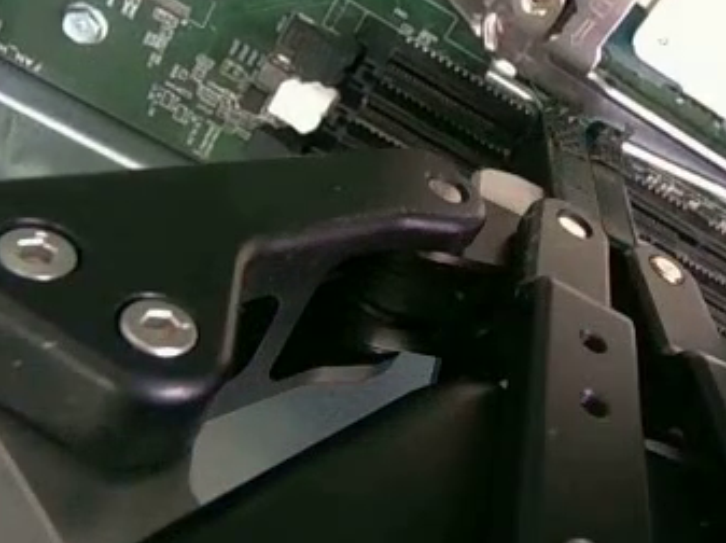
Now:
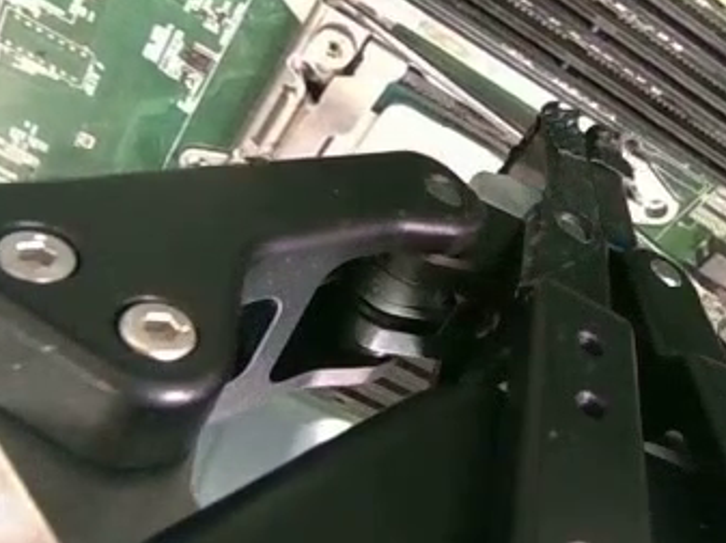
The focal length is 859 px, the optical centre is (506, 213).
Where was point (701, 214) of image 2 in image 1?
out of view
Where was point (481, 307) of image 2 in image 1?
moved
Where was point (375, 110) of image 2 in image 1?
out of view
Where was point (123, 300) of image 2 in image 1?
on the gripper
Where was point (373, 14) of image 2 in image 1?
out of view
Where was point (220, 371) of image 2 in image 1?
on the gripper
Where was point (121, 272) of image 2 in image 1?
on the gripper
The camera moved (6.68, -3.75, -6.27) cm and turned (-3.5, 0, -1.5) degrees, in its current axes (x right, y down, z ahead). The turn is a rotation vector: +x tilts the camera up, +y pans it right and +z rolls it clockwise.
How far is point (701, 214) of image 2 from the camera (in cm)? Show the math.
In image 1: out of view, so can't triangulate
Estimated depth: about 20.1 cm
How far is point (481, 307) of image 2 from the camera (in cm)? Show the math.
In image 1: it moved, so can't triangulate
Estimated depth: about 11.3 cm
